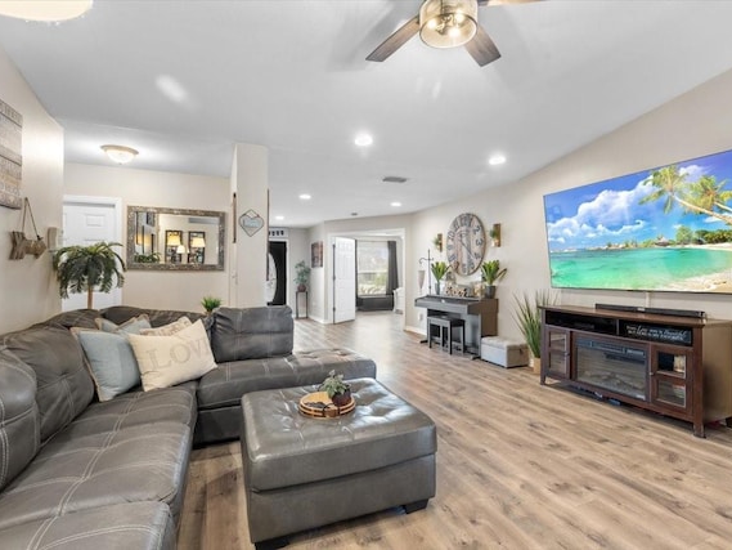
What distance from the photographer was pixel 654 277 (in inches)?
129

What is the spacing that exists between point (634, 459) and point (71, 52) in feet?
14.1

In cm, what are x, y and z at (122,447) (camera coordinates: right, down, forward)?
(-100, 71, 159)

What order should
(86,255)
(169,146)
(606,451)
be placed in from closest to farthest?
(606,451) < (86,255) < (169,146)

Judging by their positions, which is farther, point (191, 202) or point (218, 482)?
point (191, 202)

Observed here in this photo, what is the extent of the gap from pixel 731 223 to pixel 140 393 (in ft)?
13.9

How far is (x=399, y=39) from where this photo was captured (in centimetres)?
195

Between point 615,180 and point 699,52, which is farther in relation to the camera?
point 615,180

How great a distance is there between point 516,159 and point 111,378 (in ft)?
13.8

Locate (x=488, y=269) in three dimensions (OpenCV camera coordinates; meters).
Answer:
(1.71, -0.07, 5.24)

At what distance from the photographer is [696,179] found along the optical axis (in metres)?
2.95

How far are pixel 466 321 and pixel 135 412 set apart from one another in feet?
14.8

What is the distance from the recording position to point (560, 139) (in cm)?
378

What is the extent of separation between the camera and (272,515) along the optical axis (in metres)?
1.61

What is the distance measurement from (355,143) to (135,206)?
2.70 metres

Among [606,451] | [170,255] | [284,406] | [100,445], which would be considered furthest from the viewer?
[170,255]

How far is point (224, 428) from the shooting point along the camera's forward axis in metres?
2.61

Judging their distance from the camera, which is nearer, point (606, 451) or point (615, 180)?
point (606, 451)

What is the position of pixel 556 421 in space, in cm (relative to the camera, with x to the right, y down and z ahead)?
(152, 117, 298)

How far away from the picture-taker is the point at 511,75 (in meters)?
2.72

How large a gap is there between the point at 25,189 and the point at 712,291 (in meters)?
5.00

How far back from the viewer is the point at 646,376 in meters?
3.04

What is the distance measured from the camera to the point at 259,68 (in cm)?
258
